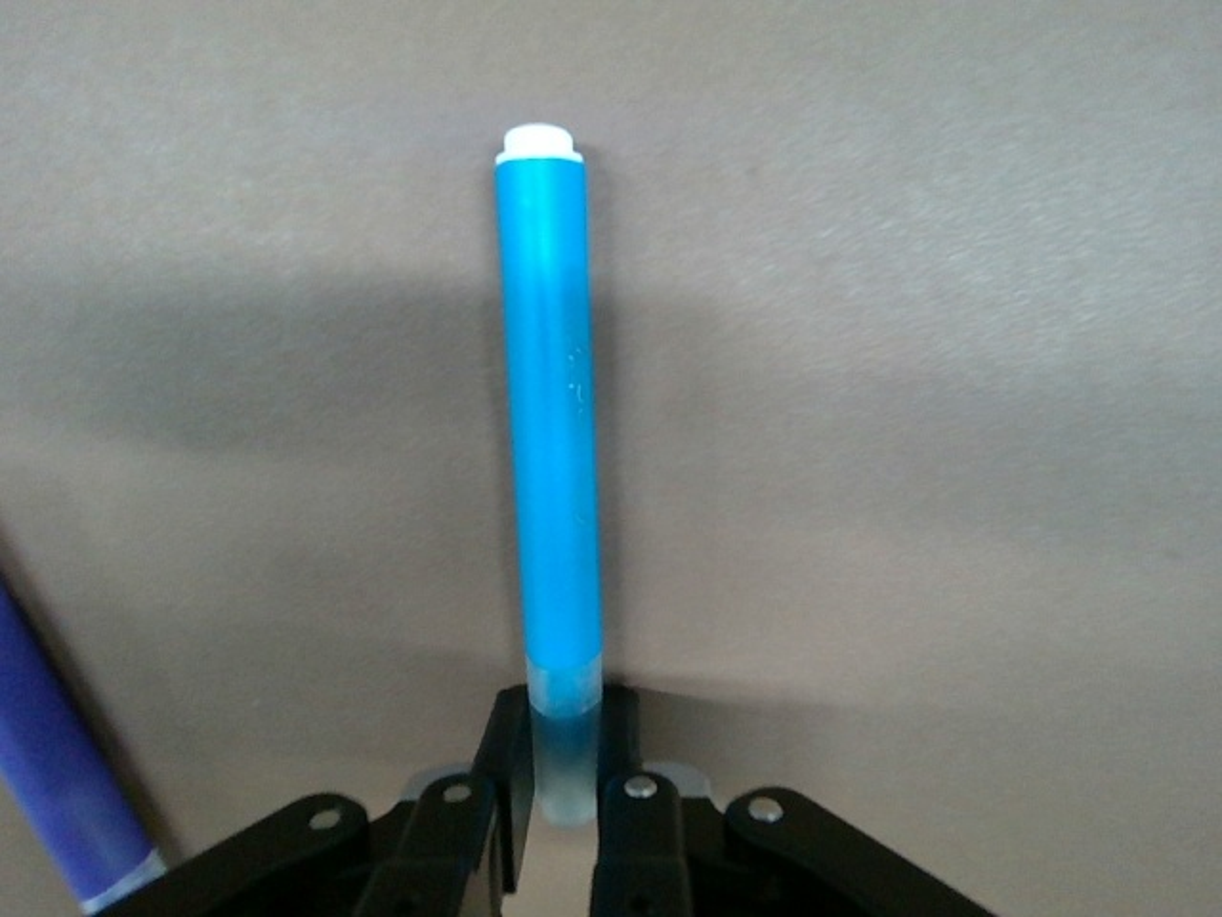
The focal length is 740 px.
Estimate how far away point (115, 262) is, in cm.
14.3
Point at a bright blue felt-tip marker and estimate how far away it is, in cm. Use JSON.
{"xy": [552, 461], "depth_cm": 13.0}
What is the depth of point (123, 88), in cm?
13.6
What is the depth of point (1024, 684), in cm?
15.1
